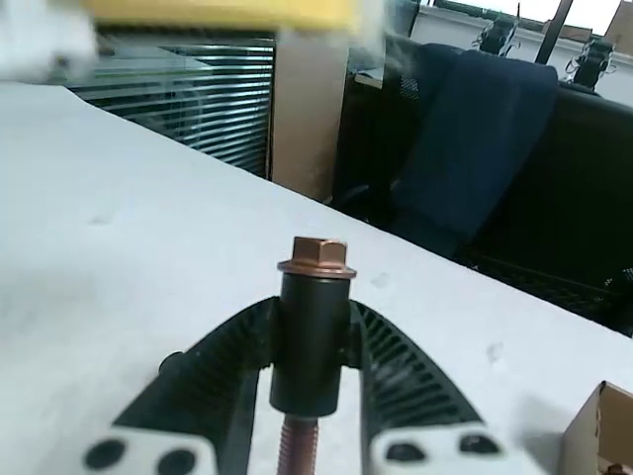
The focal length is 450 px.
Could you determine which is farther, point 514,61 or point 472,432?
point 514,61

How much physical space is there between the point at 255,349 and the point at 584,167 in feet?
1.219

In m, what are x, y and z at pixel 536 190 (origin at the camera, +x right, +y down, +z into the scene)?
(0.198, -0.036, 0.396)

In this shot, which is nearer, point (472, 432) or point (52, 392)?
point (472, 432)

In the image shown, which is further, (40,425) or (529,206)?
(529,206)

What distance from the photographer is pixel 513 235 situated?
425mm

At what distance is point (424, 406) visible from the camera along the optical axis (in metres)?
0.087

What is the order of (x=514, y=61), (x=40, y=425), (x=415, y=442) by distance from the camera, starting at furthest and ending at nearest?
(x=514, y=61) → (x=40, y=425) → (x=415, y=442)

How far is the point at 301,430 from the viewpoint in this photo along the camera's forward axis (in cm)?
11.9

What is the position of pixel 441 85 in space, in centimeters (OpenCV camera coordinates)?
(11.3, -12.6, 39.0)

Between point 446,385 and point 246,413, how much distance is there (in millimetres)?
42

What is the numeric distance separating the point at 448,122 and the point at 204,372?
1.139 feet

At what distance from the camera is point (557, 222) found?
41.2 cm

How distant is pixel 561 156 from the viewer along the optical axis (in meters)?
0.374

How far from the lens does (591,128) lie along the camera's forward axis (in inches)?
13.96

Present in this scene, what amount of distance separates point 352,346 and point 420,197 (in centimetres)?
31.4

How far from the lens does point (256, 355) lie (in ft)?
0.348

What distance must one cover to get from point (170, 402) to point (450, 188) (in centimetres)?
34.9

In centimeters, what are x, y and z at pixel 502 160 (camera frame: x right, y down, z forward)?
(15.8, -5.8, 37.1)

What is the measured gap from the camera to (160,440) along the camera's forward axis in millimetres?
75

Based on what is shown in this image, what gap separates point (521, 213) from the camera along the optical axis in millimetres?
412

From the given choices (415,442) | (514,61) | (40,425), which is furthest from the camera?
(514,61)

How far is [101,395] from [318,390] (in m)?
0.177
